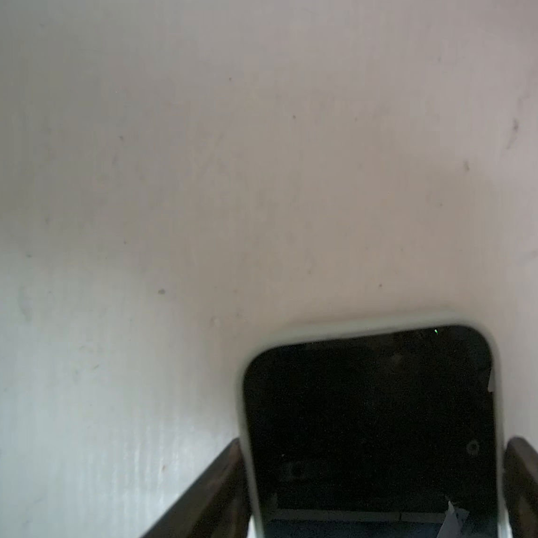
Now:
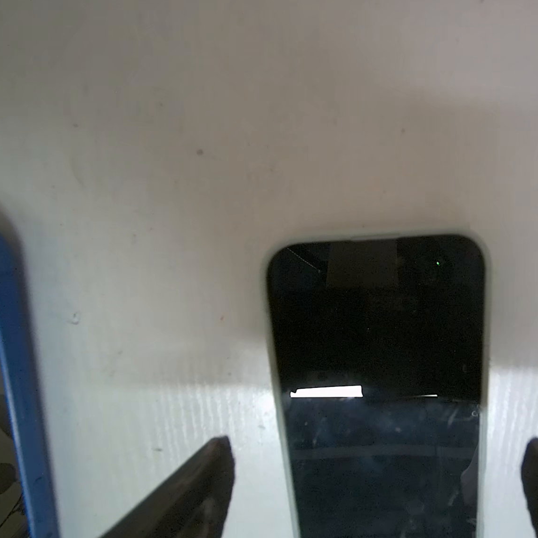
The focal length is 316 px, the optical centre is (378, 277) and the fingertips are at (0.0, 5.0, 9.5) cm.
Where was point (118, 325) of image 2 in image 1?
[42, 467]
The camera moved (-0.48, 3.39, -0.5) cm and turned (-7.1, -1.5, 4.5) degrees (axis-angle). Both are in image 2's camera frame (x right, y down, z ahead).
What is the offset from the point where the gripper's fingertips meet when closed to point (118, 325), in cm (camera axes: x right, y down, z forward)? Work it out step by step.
Same point in image 1: (42, 467)
Lens distortion: small
With the camera's turn undone = (42, 467) rotated by (7.1, 1.5, -4.5) degrees = (93, 436)
Parallax in y = 436 - 325 = 111 px
Pixels from centre = 436 - 277 = 159 px
Depth = (focal length × move down - pixels from centre × move ahead) / parallax = (316 × 3.39 - 159 × (-0.5)) / 111 = (1071.24 - (-79.5)) / 111 = 1150.74 / 111 = 10.4 cm
Right of the camera = (x - centre x) × depth / focal length = (118 - 378) × 10.4 / 316 = -8.6 cm
Down from the camera = (y - centre y) × depth / focal length = (325 - 277) × 10.4 / 316 = 1.6 cm
Offset = (right, down, depth) - fingertips = (-8.6, 1.6, 10.4) - (0.0, 5.0, 9.5) = (-8.6, -3.4, 0.9) cm
Between the fingers? no
